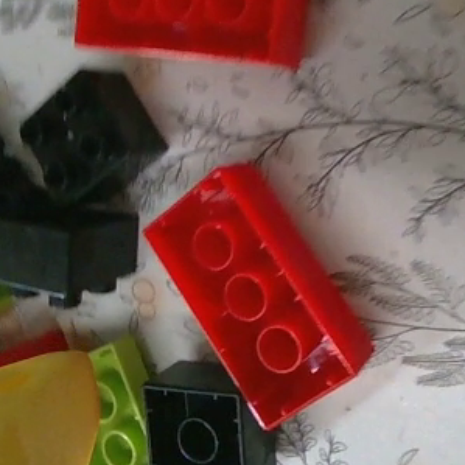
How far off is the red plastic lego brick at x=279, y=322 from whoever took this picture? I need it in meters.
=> 0.156
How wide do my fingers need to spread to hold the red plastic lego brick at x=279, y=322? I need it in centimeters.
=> 3.6
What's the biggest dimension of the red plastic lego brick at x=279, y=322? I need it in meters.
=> 0.063
